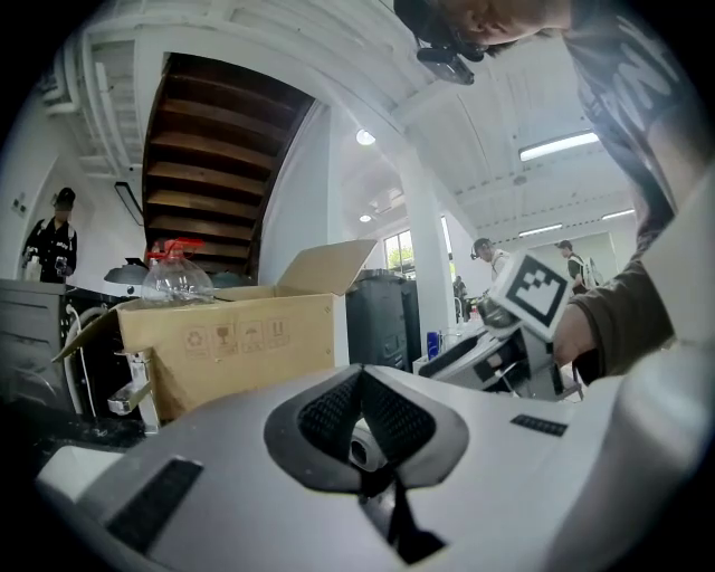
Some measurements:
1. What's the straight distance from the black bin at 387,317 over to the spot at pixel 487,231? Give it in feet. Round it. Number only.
14
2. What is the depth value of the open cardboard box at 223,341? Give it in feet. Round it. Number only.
1
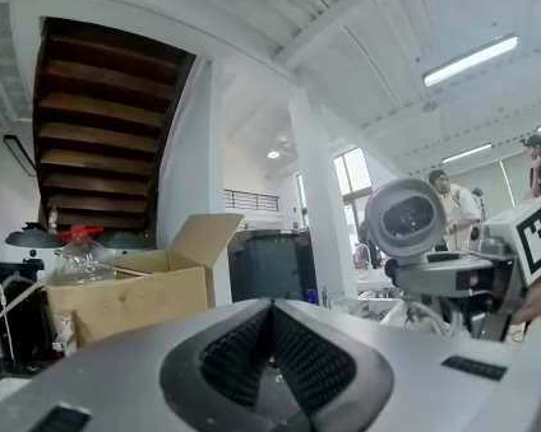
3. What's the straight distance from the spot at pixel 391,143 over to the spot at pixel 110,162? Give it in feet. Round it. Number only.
14
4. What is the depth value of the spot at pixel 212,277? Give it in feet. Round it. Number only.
3
